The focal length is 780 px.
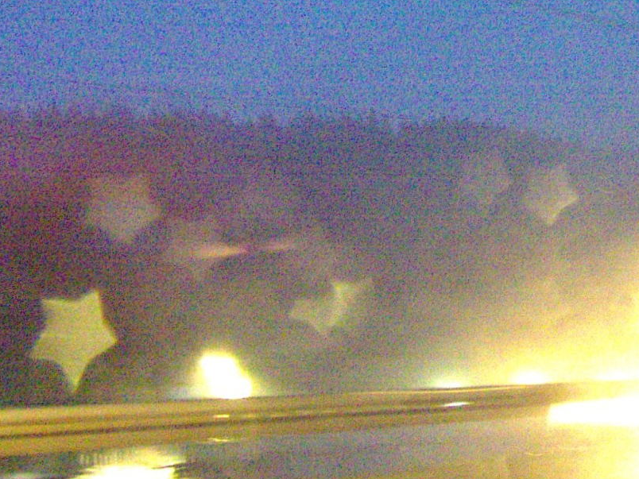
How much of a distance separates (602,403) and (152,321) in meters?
20.0

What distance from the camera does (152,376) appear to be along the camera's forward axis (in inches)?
933

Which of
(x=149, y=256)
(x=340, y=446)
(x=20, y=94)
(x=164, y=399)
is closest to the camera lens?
(x=164, y=399)

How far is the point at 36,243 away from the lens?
22617mm

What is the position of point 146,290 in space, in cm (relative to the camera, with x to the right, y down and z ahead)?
(-466, 139, 2268)

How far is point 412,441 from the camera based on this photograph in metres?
27.2

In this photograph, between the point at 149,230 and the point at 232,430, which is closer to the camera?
the point at 232,430

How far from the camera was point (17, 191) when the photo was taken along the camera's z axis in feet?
71.5

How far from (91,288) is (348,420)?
18365 millimetres

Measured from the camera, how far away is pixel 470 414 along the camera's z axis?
688cm

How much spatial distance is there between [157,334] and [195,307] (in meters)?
5.15

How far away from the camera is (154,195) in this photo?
22.5 m

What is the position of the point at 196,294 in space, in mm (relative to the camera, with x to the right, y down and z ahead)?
(-3296, 1498, 22457)

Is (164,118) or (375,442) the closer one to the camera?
(164,118)

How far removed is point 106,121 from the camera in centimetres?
2292

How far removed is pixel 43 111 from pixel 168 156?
13.3 feet

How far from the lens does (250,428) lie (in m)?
6.16

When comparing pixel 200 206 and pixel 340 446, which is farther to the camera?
pixel 340 446

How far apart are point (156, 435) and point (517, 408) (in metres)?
3.22

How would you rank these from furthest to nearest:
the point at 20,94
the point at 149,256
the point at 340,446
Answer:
the point at 340,446 → the point at 20,94 → the point at 149,256

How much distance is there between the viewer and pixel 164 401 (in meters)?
5.98

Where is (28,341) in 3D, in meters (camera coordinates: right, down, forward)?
(-8.82, 3.10, 25.85)

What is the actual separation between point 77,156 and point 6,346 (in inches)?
235
